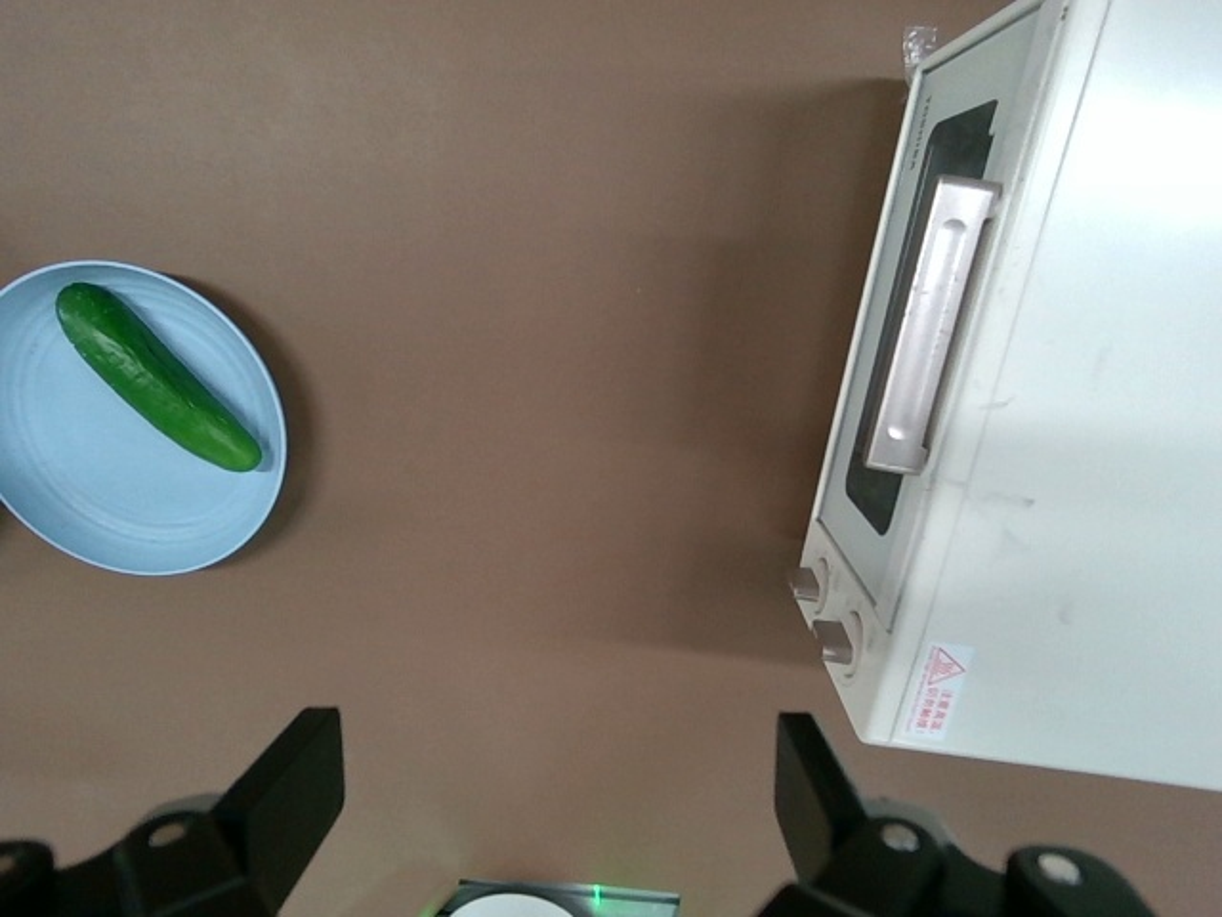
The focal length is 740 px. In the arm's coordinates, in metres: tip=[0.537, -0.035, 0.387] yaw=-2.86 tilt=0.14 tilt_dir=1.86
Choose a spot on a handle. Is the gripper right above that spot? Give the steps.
Handle: pixel (961, 205)
Spot straight below the gripper: (607, 388)
Error right in the picture ≈ 0.158 m
Error up in the picture ≈ 0.112 m
Picture right, in the arm's axes = (cos(yaw), sin(yaw)) = (cos(-2.86), sin(-2.86)) = (-0.961, -0.278)
Picture up, in the arm's axes = (-sin(yaw), cos(yaw)) = (0.278, -0.961)
Move = error right × picture right + error up × picture up = 0.158 × (-0.961, -0.278) + 0.112 × (0.278, -0.961) = (-0.121, -0.152) m
New position = tip + move = (0.537, -0.035) + (-0.121, -0.152) = (0.416, -0.187) m
Distance to move = √((-0.121)² + (-0.152)²) = 0.194 m
Lined up (within 0.02 m)? 0.194 ≥ 0.02, so no
